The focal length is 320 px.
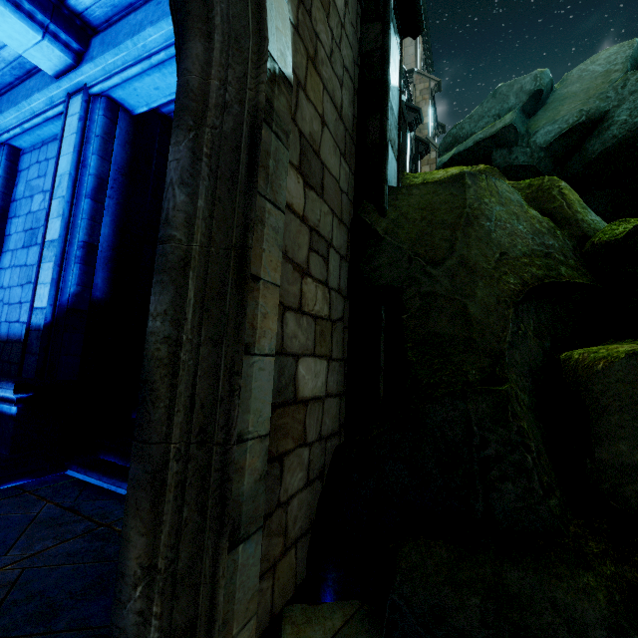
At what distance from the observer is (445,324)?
2553mm

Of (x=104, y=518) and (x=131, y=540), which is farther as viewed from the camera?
(x=104, y=518)

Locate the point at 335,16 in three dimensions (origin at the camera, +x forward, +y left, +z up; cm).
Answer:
(302, -16, 287)

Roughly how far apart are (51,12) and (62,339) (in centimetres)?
442

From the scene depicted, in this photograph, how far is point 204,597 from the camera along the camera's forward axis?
4.63 feet

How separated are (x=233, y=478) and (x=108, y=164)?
17.9 feet

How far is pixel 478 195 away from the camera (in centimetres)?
317

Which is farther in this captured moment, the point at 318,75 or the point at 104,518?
the point at 104,518

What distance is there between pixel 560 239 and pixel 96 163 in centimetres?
622

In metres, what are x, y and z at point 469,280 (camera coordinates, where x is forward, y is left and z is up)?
(2.67, -1.26, 0.32)

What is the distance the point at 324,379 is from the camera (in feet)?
8.89

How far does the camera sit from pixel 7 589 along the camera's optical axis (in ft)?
7.10

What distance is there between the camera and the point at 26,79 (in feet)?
17.9

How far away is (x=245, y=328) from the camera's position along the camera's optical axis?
158 centimetres

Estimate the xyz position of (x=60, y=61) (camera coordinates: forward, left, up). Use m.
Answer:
(4.66, 3.78, 3.76)

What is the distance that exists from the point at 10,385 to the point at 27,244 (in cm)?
317

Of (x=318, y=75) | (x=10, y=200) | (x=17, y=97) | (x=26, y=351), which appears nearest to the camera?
(x=318, y=75)

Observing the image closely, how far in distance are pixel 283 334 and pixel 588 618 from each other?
2087 millimetres

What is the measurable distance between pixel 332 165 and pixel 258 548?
2.95 meters

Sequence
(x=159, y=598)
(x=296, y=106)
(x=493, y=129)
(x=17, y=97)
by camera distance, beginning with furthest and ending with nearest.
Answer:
(x=493, y=129) > (x=17, y=97) > (x=296, y=106) > (x=159, y=598)

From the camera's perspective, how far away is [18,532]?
2832 mm

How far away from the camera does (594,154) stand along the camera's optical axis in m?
10.2

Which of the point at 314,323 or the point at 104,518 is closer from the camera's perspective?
the point at 314,323
